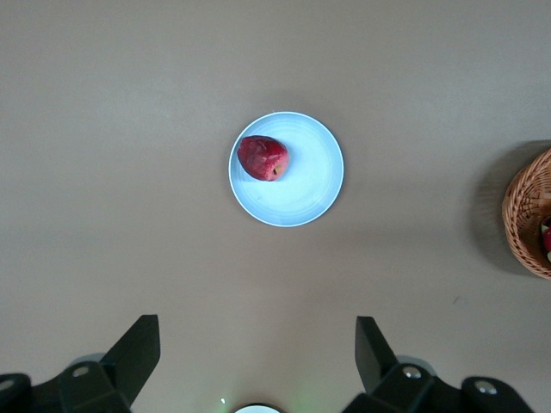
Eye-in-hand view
Operator: For a 0.3 m opening, is the blue plate at x=291, y=201 narrow enough?
Robot: yes
Operator: Would the apple at x=263, y=155 make it through a 0.043 m-wide passage?
Robot: no
Operator: What's the distance from my viewpoint to the blue plate at x=291, y=201 (m)? No need to be exact. Tell me briefly.
Robot: Depth: 0.60 m.
Operator: Could you estimate how far the apple at x=263, y=155 is from the camera (m)? No need to be exact. Tell me briefly.
Robot: Close to 0.52 m.
Operator: how far apart the blue plate at x=291, y=201 and the apple at x=263, y=155
(in m) No need to be exact. Tell me briefly.
Robot: About 0.12 m, straight-line.
